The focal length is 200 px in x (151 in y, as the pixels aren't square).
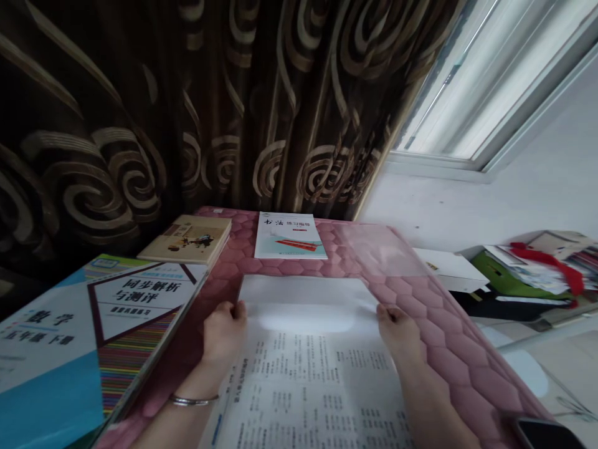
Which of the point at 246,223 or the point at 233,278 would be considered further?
the point at 246,223

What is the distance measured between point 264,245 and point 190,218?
9.35 inches

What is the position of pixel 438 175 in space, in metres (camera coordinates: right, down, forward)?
(0.586, -0.274, 0.870)

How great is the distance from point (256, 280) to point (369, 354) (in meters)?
0.276

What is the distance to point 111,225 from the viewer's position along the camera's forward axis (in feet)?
1.172

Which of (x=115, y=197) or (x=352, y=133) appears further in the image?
(x=352, y=133)

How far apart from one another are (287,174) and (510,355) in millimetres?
1733

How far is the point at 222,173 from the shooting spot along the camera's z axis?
65.9 centimetres

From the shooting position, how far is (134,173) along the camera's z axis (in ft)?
1.226

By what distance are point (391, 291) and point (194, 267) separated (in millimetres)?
467

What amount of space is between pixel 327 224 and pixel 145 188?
22.81 inches

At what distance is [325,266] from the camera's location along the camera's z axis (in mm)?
553

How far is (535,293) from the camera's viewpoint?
42.58 inches

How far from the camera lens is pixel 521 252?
1182 millimetres

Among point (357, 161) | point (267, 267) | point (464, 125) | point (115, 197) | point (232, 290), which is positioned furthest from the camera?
point (464, 125)

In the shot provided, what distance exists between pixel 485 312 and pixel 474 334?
1.237 metres

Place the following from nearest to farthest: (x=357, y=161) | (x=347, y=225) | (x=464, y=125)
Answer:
1. (x=357, y=161)
2. (x=347, y=225)
3. (x=464, y=125)

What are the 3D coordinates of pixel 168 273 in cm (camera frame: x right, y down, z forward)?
(-25.0, 12.5, 36.1)

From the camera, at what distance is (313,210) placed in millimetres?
773

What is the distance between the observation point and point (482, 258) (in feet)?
4.126

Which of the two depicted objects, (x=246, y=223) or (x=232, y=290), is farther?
(x=246, y=223)

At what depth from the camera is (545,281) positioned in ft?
3.521

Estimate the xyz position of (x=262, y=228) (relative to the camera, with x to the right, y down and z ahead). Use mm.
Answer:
(-128, 18, 672)
